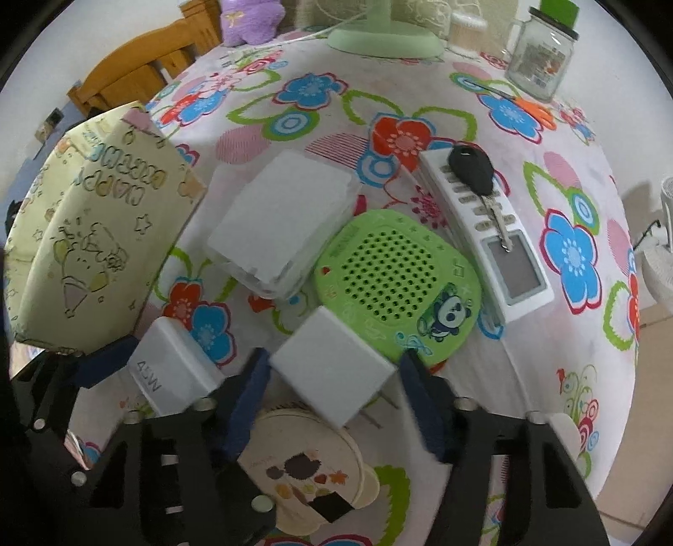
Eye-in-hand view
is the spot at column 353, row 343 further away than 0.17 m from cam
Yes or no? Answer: no
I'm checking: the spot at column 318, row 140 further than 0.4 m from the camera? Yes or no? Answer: no
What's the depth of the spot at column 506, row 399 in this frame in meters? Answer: 0.116
